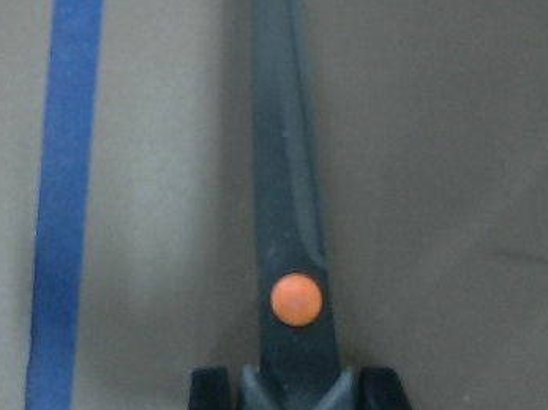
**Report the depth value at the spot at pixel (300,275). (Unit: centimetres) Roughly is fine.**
15 centimeters

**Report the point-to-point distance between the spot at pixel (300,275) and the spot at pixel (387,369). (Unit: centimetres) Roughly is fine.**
3 centimeters

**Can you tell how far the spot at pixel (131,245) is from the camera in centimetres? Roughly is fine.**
15 centimeters

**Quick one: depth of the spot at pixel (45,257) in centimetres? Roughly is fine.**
15 centimeters

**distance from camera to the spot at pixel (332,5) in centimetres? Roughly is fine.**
15 centimeters

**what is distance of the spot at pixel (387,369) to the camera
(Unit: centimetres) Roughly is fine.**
16 centimeters

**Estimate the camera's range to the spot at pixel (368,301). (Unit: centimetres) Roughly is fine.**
16 centimeters

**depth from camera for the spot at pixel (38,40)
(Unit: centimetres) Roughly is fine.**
15 centimeters

